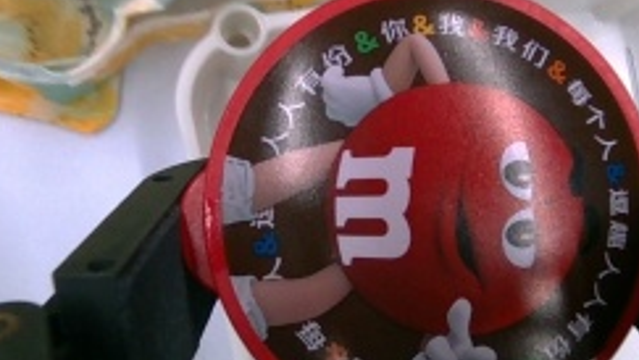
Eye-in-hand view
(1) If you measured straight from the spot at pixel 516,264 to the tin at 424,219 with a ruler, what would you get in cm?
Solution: 1.4 centimetres
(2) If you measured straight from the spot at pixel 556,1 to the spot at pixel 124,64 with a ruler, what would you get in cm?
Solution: 16.0 centimetres
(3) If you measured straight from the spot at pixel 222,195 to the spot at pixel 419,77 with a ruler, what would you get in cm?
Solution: 3.1 centimetres
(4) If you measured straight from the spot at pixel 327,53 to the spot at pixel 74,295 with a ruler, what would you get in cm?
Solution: 4.3 centimetres
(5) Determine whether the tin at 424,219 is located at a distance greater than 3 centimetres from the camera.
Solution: Yes
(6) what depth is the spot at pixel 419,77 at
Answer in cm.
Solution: 7.6 centimetres
